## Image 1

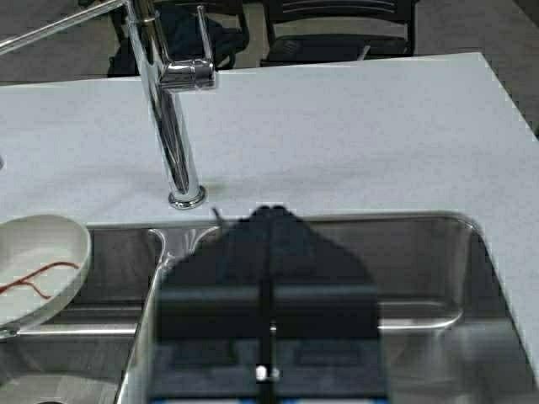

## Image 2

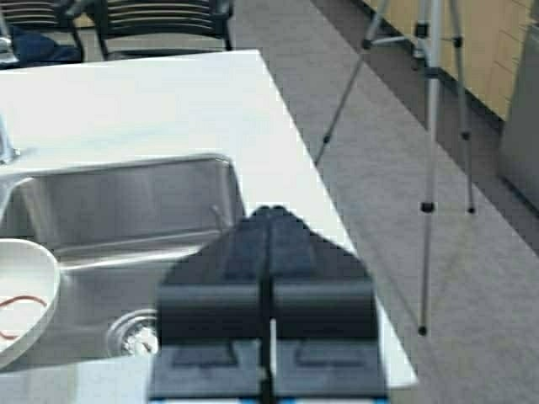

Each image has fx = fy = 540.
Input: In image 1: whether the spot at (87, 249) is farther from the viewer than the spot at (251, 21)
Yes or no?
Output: No
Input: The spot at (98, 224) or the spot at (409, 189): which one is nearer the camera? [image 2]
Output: spot at (98, 224)
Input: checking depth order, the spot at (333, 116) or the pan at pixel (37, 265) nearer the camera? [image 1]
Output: pan at pixel (37, 265)
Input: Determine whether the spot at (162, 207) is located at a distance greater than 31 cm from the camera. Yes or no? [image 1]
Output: Yes
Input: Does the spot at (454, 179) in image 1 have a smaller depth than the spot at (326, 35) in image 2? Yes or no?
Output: Yes
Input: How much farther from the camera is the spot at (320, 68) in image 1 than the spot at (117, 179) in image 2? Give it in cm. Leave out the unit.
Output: 15.1
